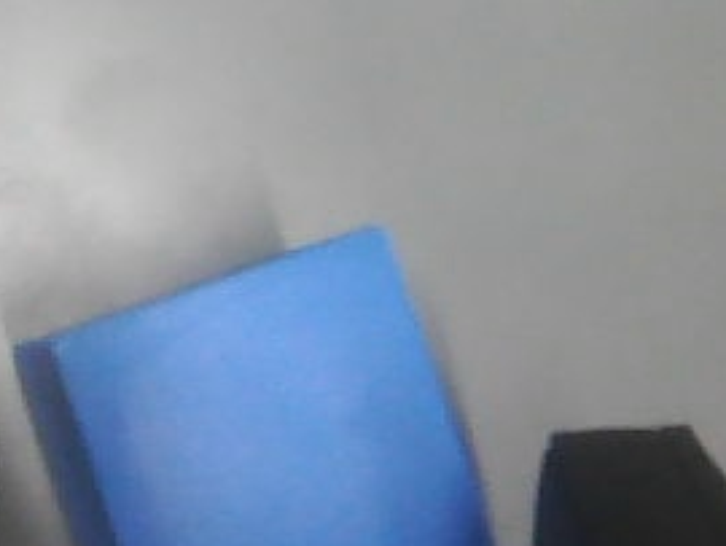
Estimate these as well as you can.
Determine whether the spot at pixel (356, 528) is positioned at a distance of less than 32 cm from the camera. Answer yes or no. yes
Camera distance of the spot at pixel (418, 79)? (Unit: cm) roughly 17.3 cm
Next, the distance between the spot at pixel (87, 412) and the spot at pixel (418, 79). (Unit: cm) roughly 7.0 cm
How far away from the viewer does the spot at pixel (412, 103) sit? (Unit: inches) roughly 6.8 in
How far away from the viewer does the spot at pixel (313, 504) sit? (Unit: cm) roughly 13.2 cm
